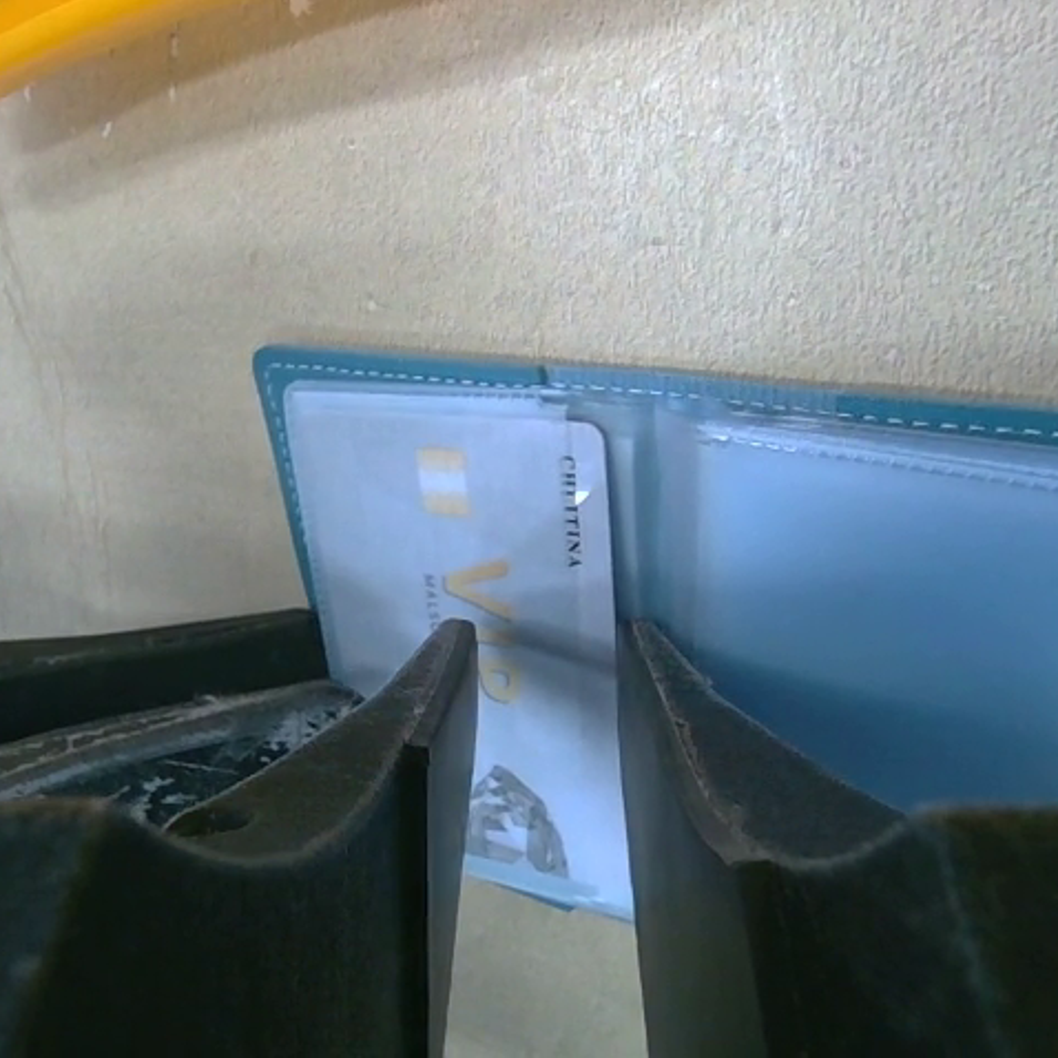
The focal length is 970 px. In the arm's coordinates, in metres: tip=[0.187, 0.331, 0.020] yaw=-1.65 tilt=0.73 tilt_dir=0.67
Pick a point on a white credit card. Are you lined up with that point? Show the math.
White credit card: pixel (450, 481)
Where the gripper would land if it went straight down: (560, 629)
Offset right in the picture ~ -0.019 m
Offset up in the picture ~ 0.022 m
Picture right, in the arm's axes = (cos(yaw), sin(yaw)) = (cos(-1.65), sin(-1.65)) = (-0.079, -0.997)
Picture up, in the arm's axes = (-sin(yaw), cos(yaw)) = (0.997, -0.079)
Move = offset right * picture right + offset up * picture up = -0.019 * (-0.079, -0.997) + 0.022 * (0.997, -0.079) = (0.023, 0.017) m
Goal = tip + move = (0.187, 0.331) + (0.023, 0.017) = (0.210, 0.348) m
Length of the move = sqrt(0.023**2 + 0.017**2) = 0.029 m
Lined up (within 0.02 m)? 0.029 >= 0.02, so no
